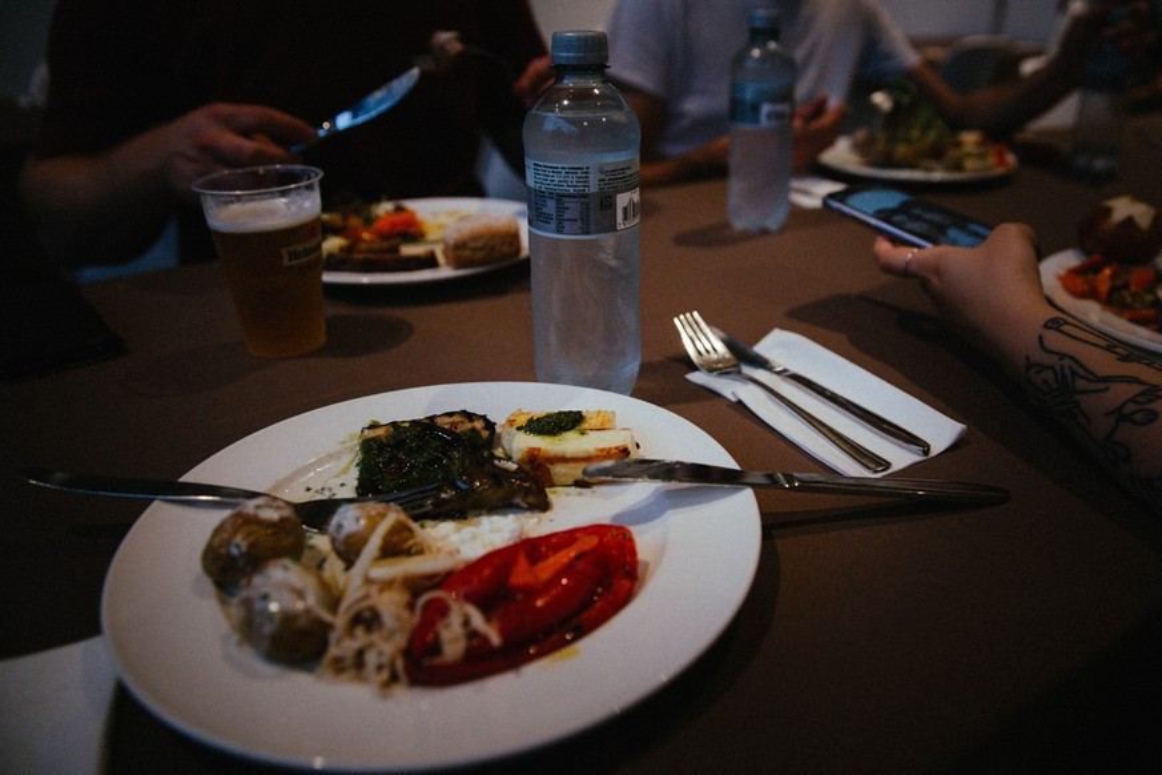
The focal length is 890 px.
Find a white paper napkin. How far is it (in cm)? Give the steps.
Pixel: (831, 414)
Edge pixels: (695, 372), (951, 444)
Apparent span = √((951 − 695)² + (444 − 372)²) = 266 px
Physical span ≈ 14.4 cm
Distance = focal length × physical span ÷ apparent span = 890 × 14.4 ÷ 266 = 48.2 cm
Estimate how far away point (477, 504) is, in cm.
38.8
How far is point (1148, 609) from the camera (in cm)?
34.3
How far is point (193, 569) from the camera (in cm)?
34.5
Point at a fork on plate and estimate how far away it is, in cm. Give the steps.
Pixel: (220, 493)
Edge pixels: (20, 473), (431, 505)
Apparent span = √((431 − 20)² + (505 − 473)²) = 412 px
Physical span ≈ 17.8 cm
Distance = focal length × physical span ÷ apparent span = 890 × 17.8 ÷ 412 = 38.5 cm
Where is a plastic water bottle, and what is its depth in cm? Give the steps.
Pixel: (583, 220)
Edge pixels: (578, 31), (588, 385)
Apparent span = √((588 − 578)² + (385 − 31)²) = 354 px
Physical span ≈ 19.0 cm
Distance = focal length × physical span ÷ apparent span = 890 × 19.0 ÷ 354 = 47.8 cm
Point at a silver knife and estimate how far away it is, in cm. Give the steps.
Pixel: (793, 482)
Edge pixels: (582, 470), (1005, 494)
Apparent span = √((1005 − 582)² + (494 − 470)²) = 424 px
Physical span ≈ 18.3 cm
Distance = focal length × physical span ÷ apparent span = 890 × 18.3 ÷ 424 = 38.4 cm
